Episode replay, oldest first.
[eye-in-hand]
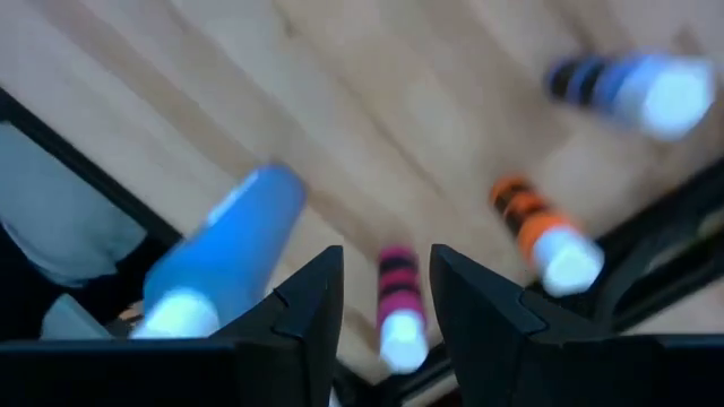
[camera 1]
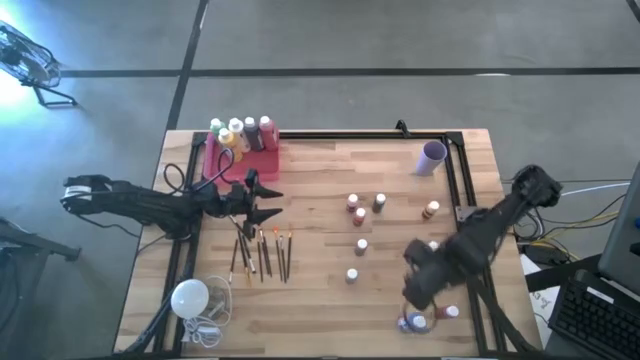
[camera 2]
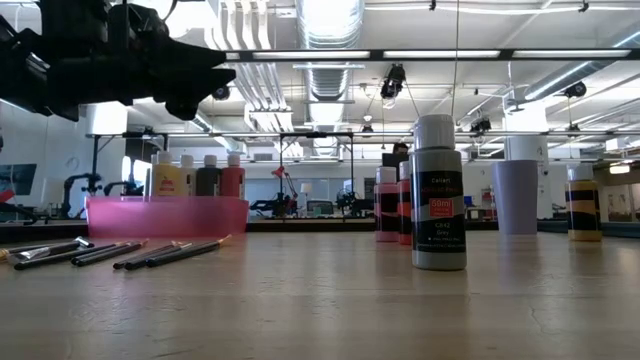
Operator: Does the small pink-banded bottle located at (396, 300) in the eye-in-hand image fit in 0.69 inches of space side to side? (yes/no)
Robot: No.
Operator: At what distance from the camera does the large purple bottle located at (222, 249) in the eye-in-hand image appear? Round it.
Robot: 7 inches.
